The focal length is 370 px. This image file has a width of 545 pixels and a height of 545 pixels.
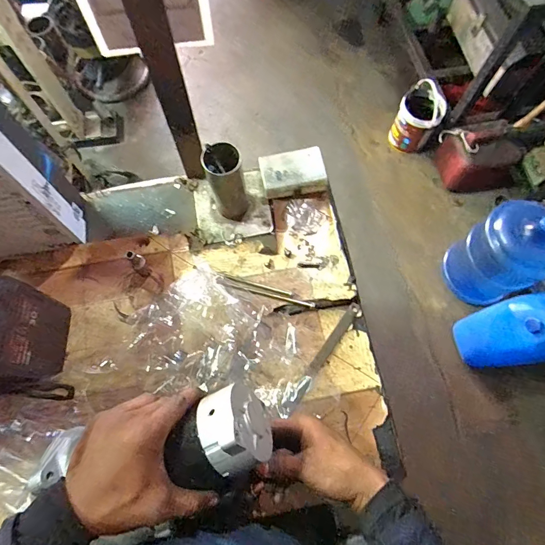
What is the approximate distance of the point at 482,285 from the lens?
4.281 feet

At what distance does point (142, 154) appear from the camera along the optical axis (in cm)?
177.3

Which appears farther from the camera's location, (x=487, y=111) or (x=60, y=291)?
(x=487, y=111)

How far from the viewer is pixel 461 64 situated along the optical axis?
5.532 ft

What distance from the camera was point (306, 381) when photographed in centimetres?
49.8

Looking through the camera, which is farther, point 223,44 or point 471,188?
point 223,44

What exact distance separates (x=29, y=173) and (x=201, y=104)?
1.476 meters

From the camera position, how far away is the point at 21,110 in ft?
3.815

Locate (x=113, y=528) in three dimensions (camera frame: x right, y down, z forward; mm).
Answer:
(-133, 214, 307)

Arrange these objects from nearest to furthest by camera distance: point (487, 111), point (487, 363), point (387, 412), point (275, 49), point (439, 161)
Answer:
1. point (387, 412)
2. point (487, 363)
3. point (487, 111)
4. point (439, 161)
5. point (275, 49)

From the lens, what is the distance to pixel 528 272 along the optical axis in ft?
4.014

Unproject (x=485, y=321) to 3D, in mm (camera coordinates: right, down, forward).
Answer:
(710, 163, 1226)

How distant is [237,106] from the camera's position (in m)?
1.769

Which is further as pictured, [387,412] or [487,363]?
[487,363]

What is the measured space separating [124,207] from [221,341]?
273mm

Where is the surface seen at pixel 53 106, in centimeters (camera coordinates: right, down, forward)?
(-88.1, -67.1, 148.2)

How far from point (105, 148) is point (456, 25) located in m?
1.691

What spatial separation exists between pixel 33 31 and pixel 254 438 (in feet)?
6.720

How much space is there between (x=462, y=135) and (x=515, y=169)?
0.284 m

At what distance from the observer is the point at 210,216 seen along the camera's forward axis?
0.587 meters

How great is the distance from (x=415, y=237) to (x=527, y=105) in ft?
2.099

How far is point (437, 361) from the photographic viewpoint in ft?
4.558

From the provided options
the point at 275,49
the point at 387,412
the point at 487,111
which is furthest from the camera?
the point at 275,49
